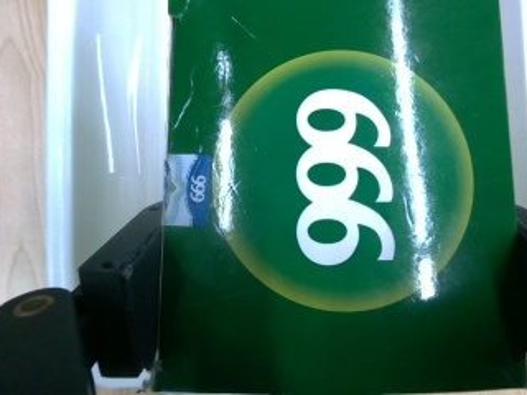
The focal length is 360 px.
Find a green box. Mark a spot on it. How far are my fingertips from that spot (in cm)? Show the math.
Where the fingertips would meet: pixel (329, 218), depth ≈ 11.2 cm
Green box: pixel (338, 218), depth ≈ 7.7 cm
Forward = object depth − fingertip depth = 7.7 − 11.2 = -3.5 cm
Right of the fingertips ≈ -0.1 cm
Down from the fingertips ≈ -0.2 cm
Straight-line distance = √(forward² + right² + down²) = √((-3.5)² + (-0.1)² + (-0.2)²) = 3.5 cm
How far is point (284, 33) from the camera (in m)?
0.079
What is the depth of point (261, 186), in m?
0.077
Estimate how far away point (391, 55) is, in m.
0.079
